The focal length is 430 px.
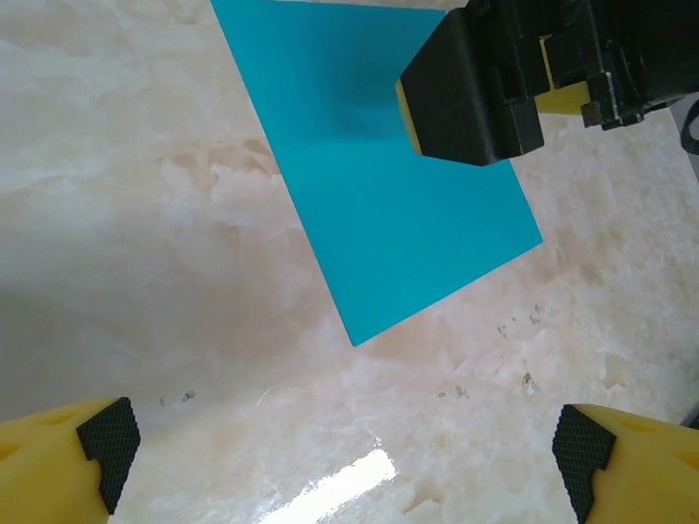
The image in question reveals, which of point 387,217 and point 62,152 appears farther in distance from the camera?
point 387,217

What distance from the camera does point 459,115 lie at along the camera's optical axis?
17.6 centimetres

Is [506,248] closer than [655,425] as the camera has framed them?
No

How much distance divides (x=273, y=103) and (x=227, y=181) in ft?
0.182

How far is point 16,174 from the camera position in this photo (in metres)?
0.159

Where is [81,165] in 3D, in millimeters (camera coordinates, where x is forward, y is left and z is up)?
(171, 105, 40)

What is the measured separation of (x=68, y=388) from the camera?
5.96 inches

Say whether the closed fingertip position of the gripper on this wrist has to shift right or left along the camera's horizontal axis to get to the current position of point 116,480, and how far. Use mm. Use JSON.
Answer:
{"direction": "left", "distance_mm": 47}

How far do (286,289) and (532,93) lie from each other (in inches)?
5.22

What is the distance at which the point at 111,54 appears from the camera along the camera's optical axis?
0.188 metres

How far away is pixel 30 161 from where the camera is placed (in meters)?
0.162

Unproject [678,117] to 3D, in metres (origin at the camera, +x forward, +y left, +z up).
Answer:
(0.573, -0.454, 0.200)

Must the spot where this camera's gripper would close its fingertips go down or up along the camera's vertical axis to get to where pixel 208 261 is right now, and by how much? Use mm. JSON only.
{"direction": "up", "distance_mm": 36}

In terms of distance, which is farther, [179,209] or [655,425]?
[179,209]

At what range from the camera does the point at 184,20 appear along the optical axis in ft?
0.692

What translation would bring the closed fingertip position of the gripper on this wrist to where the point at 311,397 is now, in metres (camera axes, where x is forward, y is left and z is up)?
(0.106, 0.015, -0.027)

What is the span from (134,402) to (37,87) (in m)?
0.130

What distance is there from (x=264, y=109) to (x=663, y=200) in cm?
47.4

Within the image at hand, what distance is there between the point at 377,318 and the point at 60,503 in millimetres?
173

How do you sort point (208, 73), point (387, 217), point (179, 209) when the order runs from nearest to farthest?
point (179, 209) → point (208, 73) → point (387, 217)

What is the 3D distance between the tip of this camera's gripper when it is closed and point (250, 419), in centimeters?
10.2

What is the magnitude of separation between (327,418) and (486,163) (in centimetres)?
13.4

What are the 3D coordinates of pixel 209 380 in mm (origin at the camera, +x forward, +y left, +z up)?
(178, 55, -48)

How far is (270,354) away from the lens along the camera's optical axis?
194 millimetres

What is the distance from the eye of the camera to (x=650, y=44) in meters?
0.159

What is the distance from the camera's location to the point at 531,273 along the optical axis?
0.312 metres

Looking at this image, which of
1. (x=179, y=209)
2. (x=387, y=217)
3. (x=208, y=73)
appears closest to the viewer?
(x=179, y=209)
